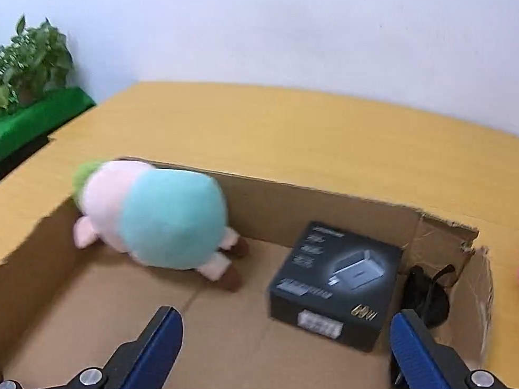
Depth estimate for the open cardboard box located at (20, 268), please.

roughly 26.2 cm

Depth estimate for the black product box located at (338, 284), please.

roughly 26.2 cm

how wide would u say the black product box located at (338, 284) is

roughly 9.9 cm

